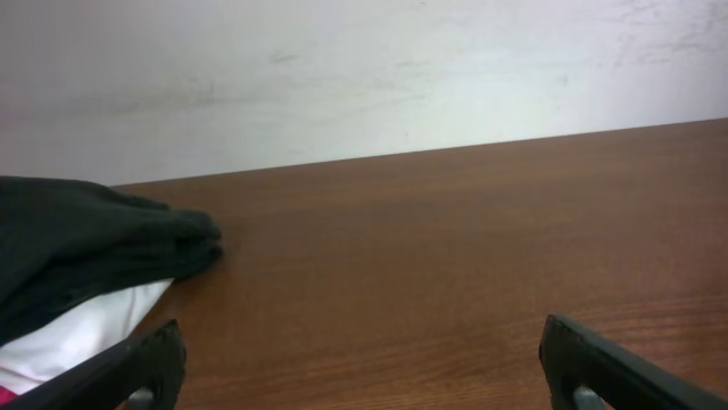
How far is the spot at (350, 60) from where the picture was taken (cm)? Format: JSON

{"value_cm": 54.8}

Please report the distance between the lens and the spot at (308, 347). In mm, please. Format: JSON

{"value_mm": 298}

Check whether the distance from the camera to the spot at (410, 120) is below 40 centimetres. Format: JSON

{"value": false}

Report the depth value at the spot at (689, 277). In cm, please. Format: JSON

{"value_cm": 33.4}

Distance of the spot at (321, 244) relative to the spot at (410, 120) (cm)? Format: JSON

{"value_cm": 28.4}

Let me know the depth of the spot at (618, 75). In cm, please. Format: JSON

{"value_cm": 60.3}

